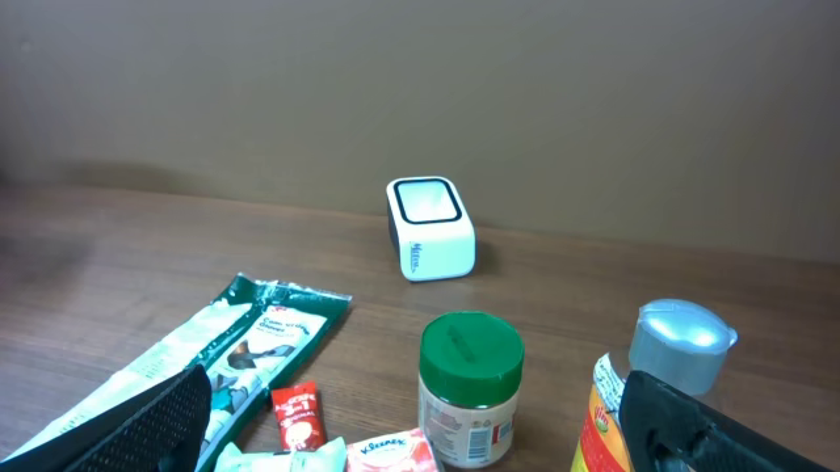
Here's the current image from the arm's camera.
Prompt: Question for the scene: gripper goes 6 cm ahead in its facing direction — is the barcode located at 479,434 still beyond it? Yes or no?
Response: yes

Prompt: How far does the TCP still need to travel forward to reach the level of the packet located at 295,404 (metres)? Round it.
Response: roughly 0.16 m

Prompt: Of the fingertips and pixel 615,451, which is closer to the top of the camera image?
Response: the fingertips

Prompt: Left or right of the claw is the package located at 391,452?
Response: left

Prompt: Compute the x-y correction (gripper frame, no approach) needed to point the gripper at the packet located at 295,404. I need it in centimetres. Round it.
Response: left by 9 cm; down by 17 cm

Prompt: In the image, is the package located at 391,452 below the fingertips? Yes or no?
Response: yes

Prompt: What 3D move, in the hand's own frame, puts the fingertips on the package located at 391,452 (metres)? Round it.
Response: left by 0.02 m; down by 0.16 m; forward by 0.11 m

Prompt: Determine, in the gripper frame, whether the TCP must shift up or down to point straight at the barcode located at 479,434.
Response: down

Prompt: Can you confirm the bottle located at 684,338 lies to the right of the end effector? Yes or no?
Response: yes

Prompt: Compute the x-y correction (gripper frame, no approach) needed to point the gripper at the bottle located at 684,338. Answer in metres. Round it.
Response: right by 0.11 m; down by 0.04 m

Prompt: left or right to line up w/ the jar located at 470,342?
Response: right

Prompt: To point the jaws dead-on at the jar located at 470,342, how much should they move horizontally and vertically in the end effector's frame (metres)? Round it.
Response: right by 0.03 m; down by 0.10 m

